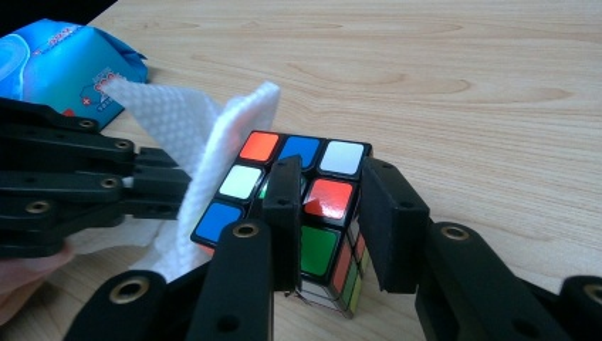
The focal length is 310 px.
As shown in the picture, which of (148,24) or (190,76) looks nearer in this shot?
(190,76)

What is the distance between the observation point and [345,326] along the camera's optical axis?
135mm

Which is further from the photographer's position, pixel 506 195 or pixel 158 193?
pixel 506 195

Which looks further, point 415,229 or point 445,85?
point 445,85

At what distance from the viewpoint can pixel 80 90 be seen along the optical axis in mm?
250

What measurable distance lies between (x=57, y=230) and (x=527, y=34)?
0.929ft

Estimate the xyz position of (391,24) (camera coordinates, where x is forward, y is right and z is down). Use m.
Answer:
(0.256, 0.076, -0.122)

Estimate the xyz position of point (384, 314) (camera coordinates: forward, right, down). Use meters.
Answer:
(0.133, 0.037, 0.062)

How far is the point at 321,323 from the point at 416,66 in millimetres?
180

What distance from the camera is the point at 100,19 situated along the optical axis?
46.0cm

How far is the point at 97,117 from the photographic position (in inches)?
10.53

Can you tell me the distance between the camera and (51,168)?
0.423ft

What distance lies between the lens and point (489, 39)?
21.5cm

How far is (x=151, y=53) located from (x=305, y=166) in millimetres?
324

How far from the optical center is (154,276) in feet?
0.197

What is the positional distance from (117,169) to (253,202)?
0.076 meters

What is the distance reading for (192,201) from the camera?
0.346 ft
